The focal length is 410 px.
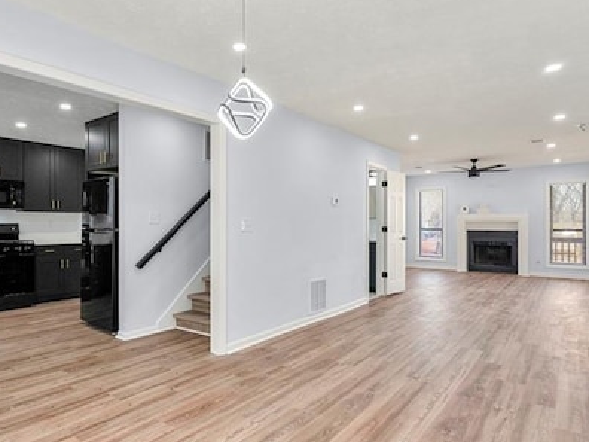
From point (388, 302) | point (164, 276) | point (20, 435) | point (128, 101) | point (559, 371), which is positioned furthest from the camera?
point (388, 302)

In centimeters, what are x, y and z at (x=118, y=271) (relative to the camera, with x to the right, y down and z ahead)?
(-200, 57, 442)

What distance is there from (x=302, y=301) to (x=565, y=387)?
2.67 metres

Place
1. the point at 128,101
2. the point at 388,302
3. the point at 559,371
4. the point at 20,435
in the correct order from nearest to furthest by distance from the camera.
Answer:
1. the point at 20,435
2. the point at 128,101
3. the point at 559,371
4. the point at 388,302

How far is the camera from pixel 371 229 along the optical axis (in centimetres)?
813

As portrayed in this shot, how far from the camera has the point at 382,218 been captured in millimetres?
7768

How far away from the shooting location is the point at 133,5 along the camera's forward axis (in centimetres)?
254

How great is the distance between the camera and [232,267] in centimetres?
413

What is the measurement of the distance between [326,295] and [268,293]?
132 cm

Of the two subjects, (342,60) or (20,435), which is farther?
(342,60)

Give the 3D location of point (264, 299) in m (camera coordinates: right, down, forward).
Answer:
(-0.36, 0.88, 4.57)

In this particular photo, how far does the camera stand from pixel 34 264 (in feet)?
19.4

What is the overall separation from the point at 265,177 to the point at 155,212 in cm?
139

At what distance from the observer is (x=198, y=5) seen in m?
2.59

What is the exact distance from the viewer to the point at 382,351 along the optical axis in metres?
4.30

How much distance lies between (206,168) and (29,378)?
10.3ft

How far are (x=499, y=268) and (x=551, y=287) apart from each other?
7.27ft

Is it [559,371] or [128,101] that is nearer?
[128,101]

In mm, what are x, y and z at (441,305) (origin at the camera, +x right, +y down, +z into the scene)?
(2253, 1337, 6802)

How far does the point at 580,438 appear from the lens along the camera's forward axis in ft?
8.90

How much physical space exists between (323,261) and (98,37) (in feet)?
12.7

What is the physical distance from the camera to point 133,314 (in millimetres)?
4463

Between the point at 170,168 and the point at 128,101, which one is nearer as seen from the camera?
the point at 128,101
